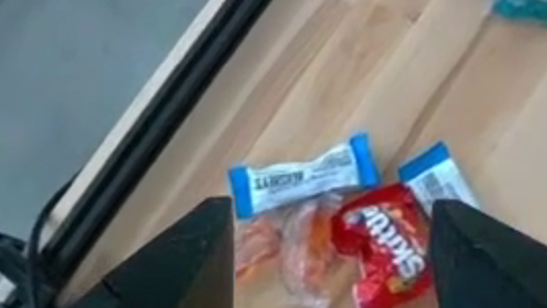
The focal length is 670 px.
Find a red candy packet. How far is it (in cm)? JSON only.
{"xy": [380, 228], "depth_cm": 37.4}
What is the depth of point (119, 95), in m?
1.46
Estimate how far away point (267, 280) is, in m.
0.41
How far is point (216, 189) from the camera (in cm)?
43.8
